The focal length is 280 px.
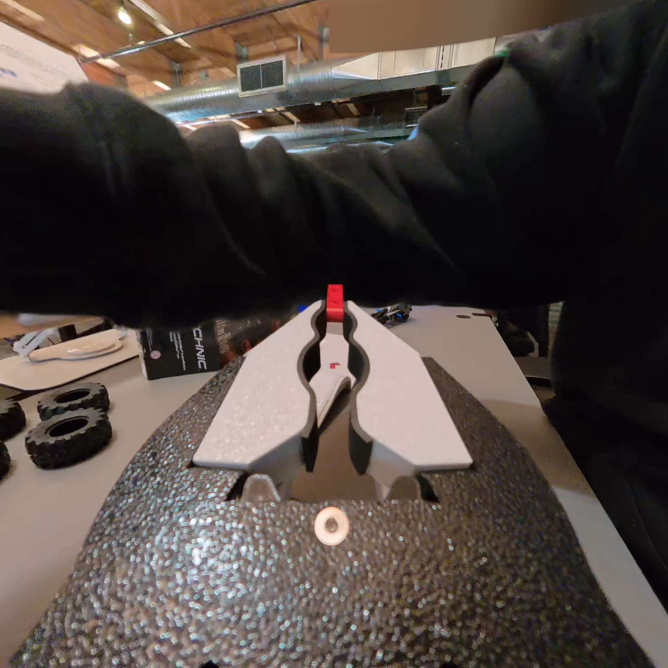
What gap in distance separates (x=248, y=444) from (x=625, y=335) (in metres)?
0.263

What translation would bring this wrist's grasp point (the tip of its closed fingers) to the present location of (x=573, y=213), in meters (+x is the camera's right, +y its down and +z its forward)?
(0.159, -0.066, 0.033)

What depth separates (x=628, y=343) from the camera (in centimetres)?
19.7

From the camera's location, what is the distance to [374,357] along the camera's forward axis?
97 millimetres

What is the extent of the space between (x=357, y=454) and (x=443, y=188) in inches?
7.50

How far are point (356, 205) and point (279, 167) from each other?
0.171ft

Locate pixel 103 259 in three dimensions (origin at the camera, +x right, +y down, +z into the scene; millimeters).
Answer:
(-100, -32, 122)

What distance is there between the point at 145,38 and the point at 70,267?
18.600 ft

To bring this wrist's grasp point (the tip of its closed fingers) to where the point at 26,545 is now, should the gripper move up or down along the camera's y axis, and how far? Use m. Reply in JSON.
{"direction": "down", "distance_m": 0.148}

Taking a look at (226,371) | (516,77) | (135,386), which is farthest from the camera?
(135,386)

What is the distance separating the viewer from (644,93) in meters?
0.149

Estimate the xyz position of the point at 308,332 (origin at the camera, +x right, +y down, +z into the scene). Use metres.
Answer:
(-0.010, -0.001, 0.110)

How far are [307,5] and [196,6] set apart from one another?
1.300 m

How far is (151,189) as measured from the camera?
0.121m

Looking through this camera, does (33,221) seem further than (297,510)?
Yes

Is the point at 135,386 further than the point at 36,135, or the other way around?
the point at 135,386

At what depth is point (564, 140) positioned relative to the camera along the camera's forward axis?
0.550 feet

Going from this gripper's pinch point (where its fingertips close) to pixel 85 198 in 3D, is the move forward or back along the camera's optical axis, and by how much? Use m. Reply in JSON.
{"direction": "back", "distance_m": 0.043}

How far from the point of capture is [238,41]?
3763mm

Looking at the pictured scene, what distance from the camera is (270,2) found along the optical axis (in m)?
2.756

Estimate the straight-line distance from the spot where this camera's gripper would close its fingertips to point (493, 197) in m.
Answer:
0.141

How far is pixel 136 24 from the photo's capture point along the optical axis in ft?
11.219

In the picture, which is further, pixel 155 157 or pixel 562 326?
pixel 562 326

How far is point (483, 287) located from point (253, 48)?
5.486 meters

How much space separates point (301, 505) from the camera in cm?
5.3

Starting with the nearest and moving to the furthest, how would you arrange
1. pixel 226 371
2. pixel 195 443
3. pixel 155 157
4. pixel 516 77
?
pixel 195 443, pixel 226 371, pixel 155 157, pixel 516 77

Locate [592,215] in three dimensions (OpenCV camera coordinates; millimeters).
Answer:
(171, -78, 185)
